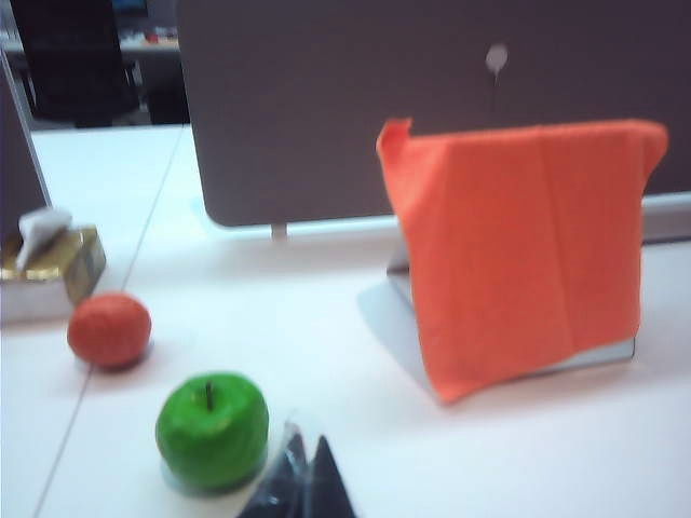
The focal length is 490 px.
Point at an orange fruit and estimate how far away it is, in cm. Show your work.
Location: (109, 328)
Opposite edges: (109, 292), (109, 370)
Size in pixels = 370 - 292 = 78 px
Real size ≈ 7.4 cm
Depth = focal length · real size / size in pixels = 490 · 7.4 / 78 = 46.5 cm
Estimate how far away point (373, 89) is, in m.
0.66
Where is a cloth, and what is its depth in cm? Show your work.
Location: (518, 244)
Opposite edges: (522, 129), (523, 376)
Size in pixels = √((523 - 522)² + (376 - 129)²) = 247 px
Real size ≈ 22.8 cm
Depth = focal length · real size / size in pixels = 490 · 22.8 / 247 = 45.2 cm
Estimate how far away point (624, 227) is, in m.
0.46
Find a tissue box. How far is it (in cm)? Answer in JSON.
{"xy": [49, 266], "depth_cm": 54.0}
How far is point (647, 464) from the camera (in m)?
0.39
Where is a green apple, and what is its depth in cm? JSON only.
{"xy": [213, 427], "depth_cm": 33.7}
